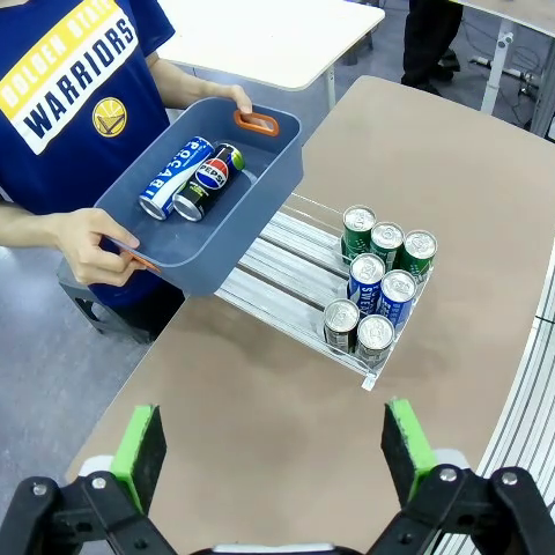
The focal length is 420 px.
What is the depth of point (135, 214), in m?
0.593
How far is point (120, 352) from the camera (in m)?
1.739
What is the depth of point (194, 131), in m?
0.620
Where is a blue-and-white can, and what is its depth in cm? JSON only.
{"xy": [397, 283], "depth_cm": 57.7}
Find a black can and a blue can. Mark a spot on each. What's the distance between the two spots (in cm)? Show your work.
Black can: pixel (222, 167), depth ≈ 57.2 cm
Blue can: pixel (155, 199), depth ≈ 56.5 cm
Gap across the image ≈ 10.5 cm
Depth gap = 57.2 - 56.5 = 0.7 cm
Total distance = √(gap across the image² + depth gap²) = √(10.5² + 0.7²) = 10.5 cm
